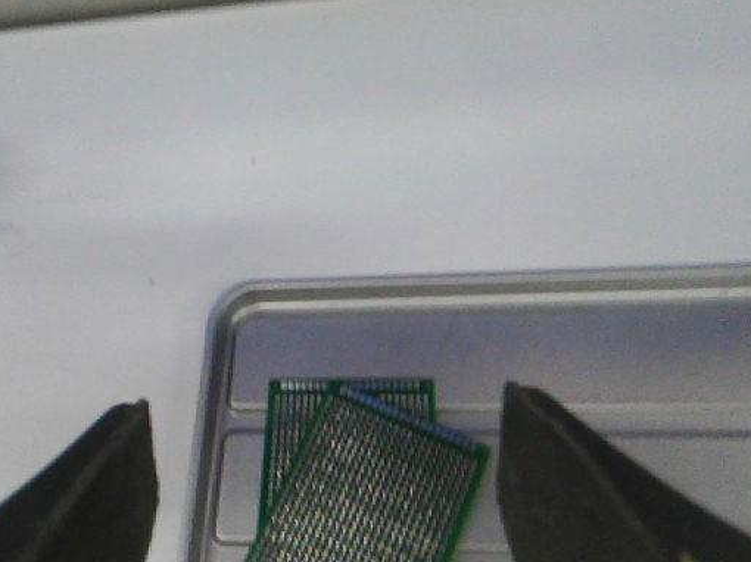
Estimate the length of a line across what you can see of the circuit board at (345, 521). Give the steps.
Real span ~ 5.9 cm
Edges: (278, 495), (448, 561)
Span in pixels = sqrt((448 - 278)**2 + (561 - 495)**2) = 182 px
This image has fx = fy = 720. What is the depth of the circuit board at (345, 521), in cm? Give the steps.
Distance = focal length * real span / span in pixels = 720 * 5.9 / 182 = 23.3 cm
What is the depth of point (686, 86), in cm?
30.3
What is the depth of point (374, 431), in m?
0.25
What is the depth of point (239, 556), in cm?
24.1
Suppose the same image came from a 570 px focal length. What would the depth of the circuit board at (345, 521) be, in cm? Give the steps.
Distance = focal length * real span / span in pixels = 570 * 5.9 / 182 = 18.5 cm
